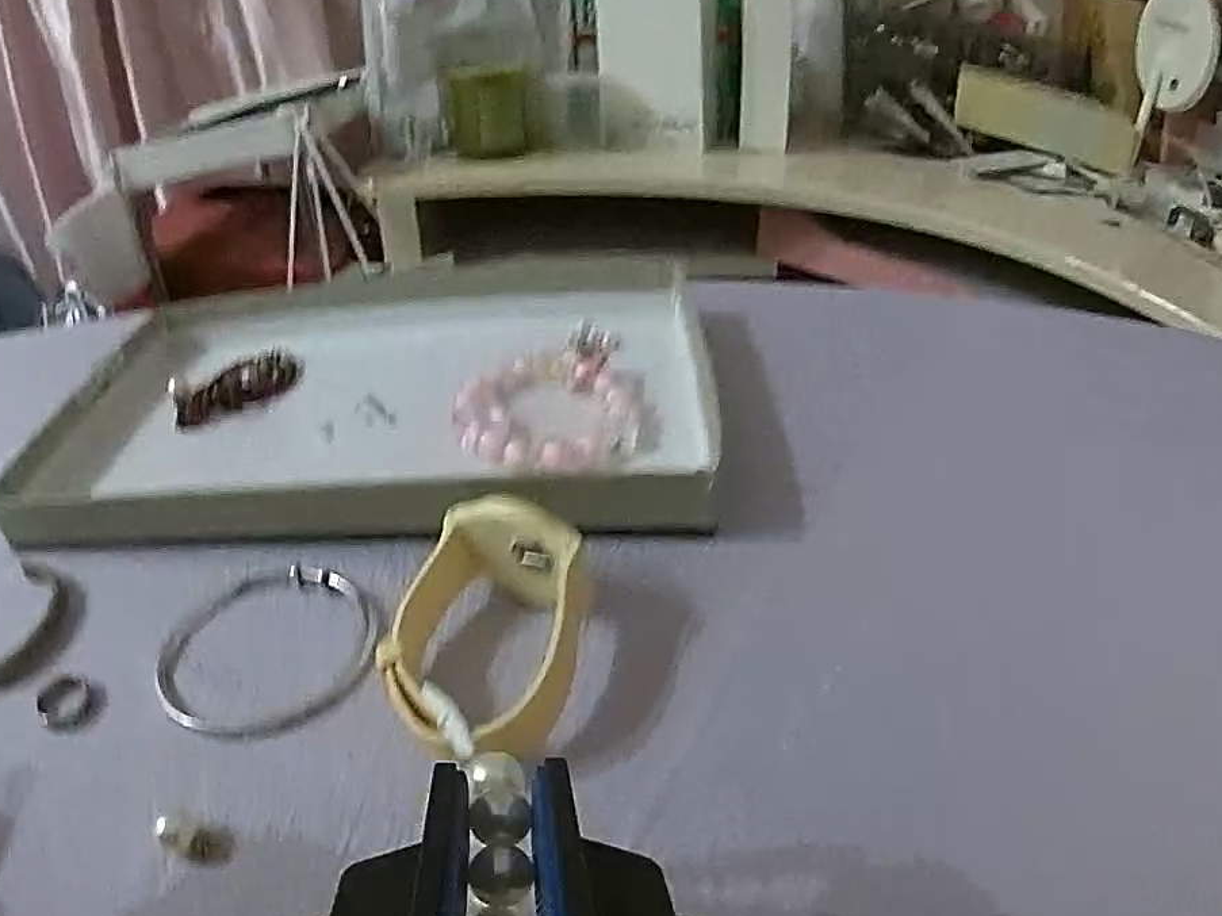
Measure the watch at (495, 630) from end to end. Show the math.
Actual span: about 7.3 cm
Edges: (433, 749), (554, 517)
Span in the image = sqrt((554 - 433)^2 + (749 - 517)^2) = 262 px
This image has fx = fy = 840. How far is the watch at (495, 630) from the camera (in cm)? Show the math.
Depth = focal length * actual span / span in the image = 840 * 7.3 / 262 = 23.4 cm
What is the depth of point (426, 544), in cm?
29.3
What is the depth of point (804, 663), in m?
0.236
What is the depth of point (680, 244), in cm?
77.2
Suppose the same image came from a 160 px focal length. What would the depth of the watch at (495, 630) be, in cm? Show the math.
Depth = focal length * actual span / span in the image = 160 * 7.3 / 262 = 4.5 cm
